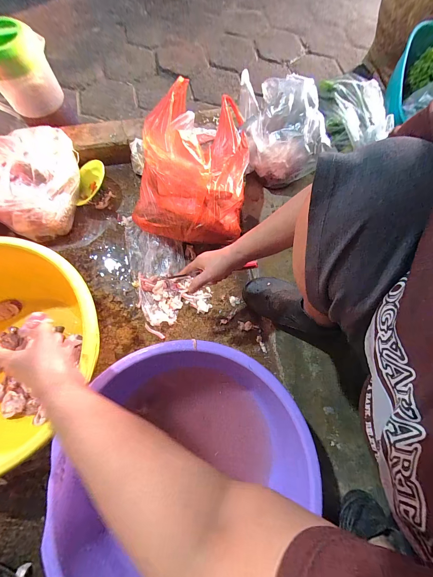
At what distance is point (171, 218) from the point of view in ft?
2.015

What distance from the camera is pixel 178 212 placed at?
1.989 ft

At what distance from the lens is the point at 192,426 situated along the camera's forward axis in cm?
54.2

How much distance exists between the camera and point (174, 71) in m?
0.938

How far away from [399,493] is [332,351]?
37.6 cm

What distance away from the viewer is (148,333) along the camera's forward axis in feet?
2.091

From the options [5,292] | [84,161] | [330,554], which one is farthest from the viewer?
[84,161]

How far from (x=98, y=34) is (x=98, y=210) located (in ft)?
2.476

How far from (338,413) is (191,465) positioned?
1.550ft

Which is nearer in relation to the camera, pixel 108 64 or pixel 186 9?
pixel 108 64

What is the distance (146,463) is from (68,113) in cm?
97.4

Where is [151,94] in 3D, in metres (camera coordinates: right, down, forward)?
(-0.227, -0.676, 0.872)

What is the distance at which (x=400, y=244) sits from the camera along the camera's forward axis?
0.677ft

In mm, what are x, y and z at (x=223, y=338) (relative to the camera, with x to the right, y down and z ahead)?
(18, 128, 644)

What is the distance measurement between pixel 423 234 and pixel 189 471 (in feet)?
0.882

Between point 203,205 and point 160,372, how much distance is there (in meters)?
0.398

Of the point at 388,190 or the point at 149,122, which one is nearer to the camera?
the point at 388,190

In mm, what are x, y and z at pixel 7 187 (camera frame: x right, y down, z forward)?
(-511, -246, 611)

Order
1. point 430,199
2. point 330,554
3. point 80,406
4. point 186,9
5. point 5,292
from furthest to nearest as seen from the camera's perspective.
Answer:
point 186,9
point 5,292
point 80,406
point 430,199
point 330,554

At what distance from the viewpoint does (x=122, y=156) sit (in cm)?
77.0

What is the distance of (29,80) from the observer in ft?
2.095

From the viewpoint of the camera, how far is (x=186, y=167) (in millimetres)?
582
